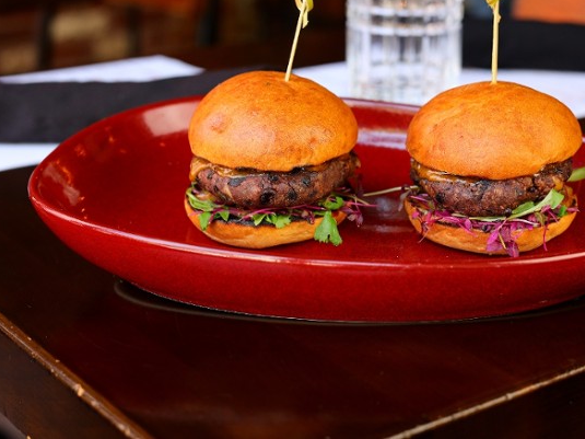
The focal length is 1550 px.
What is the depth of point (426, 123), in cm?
66.5
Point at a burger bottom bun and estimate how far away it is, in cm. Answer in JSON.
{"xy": [479, 237], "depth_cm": 64.3}
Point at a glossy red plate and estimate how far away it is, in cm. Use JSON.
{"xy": [373, 258], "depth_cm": 65.2}
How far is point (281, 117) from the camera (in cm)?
65.7
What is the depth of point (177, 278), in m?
0.608
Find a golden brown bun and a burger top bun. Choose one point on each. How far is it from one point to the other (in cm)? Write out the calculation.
Golden brown bun: at (492, 131), depth: about 64.5 cm
Burger top bun: at (271, 124), depth: about 65.5 cm
Difference in the image plane: about 9.3 cm
Depth difference = 65.5 - 64.5 = 1.0 cm
Straight-line distance = sqrt(difference in the image plane^2 + depth difference^2) = sqrt(9.3^2 + 1.0^2) = 9.4 cm
